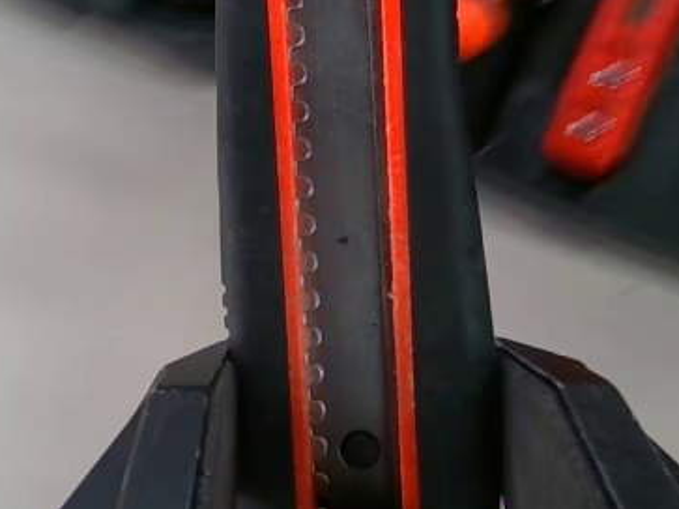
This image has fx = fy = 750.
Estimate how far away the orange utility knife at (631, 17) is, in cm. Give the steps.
Physical span: about 1.8 cm
Edges: (601, 4), (678, 38)
Span in pixels = sqrt((678 - 601)^2 + (38 - 4)^2) = 84 px
Distance from the camera = focal length * physical span / span in pixels = 750 * 1.8 / 84 = 16.1 cm
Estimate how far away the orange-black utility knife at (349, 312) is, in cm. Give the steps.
Physical span: about 3.3 cm
Edges: (229, 313), (489, 311)
Span in pixels = sqrt((489 - 229)^2 + (313 - 311)^2) = 260 px
Distance from the camera = focal length * physical span / span in pixels = 750 * 3.3 / 260 = 9.5 cm
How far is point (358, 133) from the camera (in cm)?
9.7
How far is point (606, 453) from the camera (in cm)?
6.8
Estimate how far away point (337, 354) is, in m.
0.09
